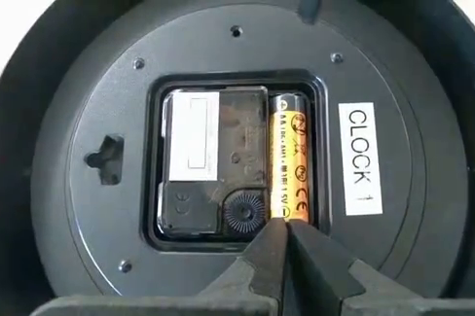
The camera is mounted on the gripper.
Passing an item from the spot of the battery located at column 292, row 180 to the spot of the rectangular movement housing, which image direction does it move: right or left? left
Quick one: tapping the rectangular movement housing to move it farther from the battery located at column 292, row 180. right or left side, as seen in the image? right
